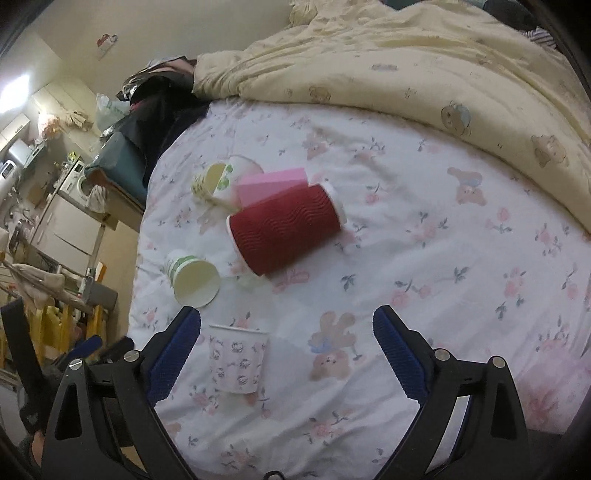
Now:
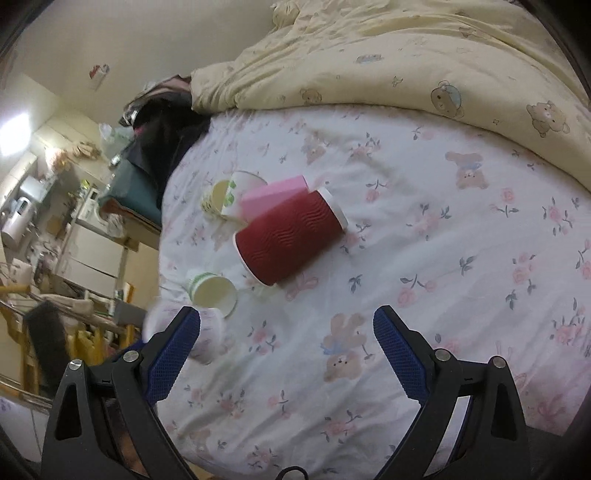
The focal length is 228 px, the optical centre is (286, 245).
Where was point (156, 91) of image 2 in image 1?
[159, 69]
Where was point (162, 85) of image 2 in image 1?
[166, 64]
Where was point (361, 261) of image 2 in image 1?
[356, 260]
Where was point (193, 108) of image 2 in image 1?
[193, 91]
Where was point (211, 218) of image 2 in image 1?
[199, 201]
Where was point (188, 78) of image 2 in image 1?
[194, 61]
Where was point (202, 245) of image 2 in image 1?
[187, 228]
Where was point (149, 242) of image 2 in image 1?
[129, 221]
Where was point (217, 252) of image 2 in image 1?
[202, 236]
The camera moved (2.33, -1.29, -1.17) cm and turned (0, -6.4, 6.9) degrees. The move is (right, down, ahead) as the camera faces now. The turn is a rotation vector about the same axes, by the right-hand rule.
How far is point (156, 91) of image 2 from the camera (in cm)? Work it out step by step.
Match in image 1: (159, 69)
Lens distortion: too large to triangulate
Estimated depth ≈ 90.2 cm
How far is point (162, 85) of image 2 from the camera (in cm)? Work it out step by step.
Match in image 1: (166, 64)
Lens distortion: too large to triangulate
Estimated depth ≈ 91.2 cm
